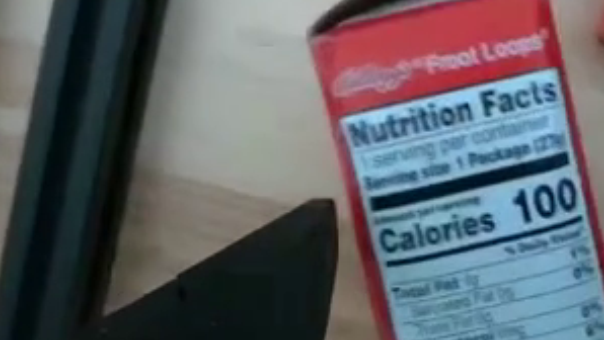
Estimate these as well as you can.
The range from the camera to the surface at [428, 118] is 4.3 inches.
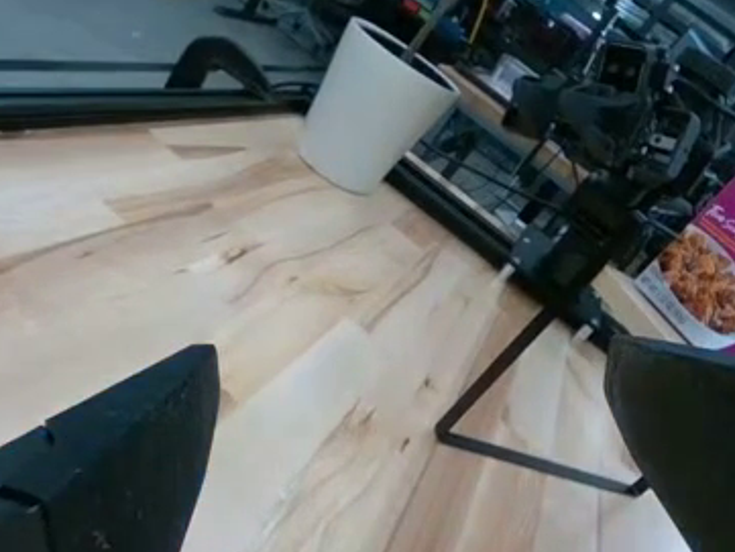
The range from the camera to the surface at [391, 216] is 28.7 inches.
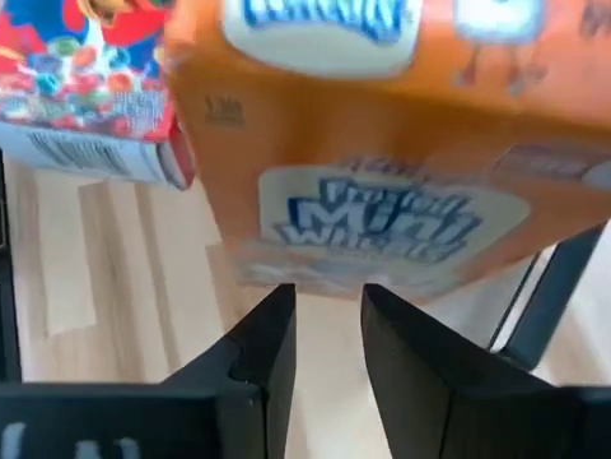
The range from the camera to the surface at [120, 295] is 11.7 inches.
